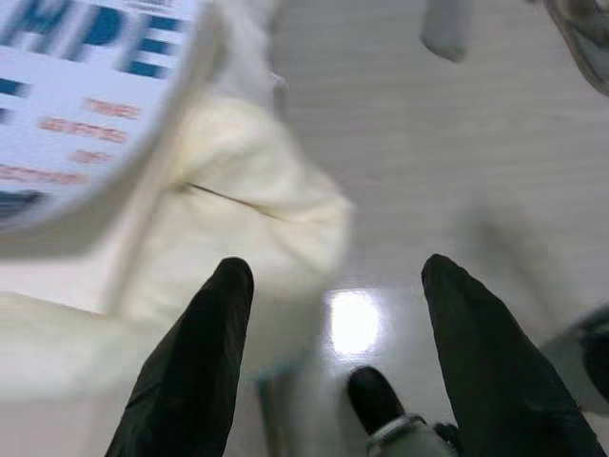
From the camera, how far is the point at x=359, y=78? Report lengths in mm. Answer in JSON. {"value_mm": 812}
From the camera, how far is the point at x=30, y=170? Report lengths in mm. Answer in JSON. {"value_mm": 152}
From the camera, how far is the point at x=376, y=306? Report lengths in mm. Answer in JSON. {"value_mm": 653}
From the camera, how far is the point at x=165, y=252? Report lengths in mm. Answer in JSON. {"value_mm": 163}
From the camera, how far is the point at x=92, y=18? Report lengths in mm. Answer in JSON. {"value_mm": 174}
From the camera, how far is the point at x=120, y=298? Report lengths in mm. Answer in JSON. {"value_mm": 154}
